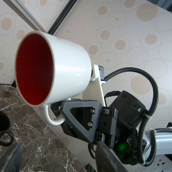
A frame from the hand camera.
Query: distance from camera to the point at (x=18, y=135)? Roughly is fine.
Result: 46 cm
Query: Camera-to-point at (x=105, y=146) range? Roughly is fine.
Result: 9 cm
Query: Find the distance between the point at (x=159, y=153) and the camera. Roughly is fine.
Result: 38 cm
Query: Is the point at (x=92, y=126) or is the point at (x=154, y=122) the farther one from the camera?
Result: The point at (x=154, y=122)
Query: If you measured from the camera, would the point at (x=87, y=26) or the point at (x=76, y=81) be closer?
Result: The point at (x=76, y=81)
